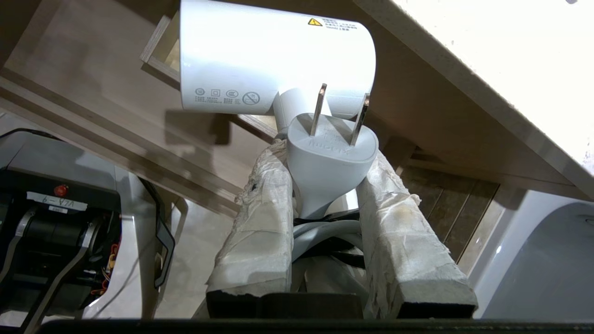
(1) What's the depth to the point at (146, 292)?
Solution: Somewhere near 839 millimeters.
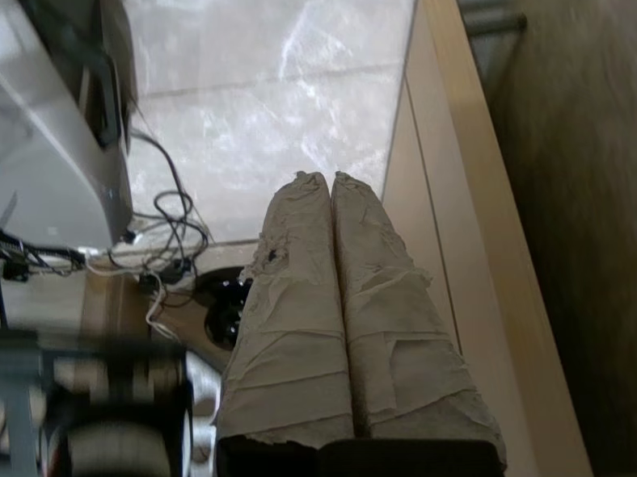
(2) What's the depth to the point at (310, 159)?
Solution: Somewhere near 997 millimeters.
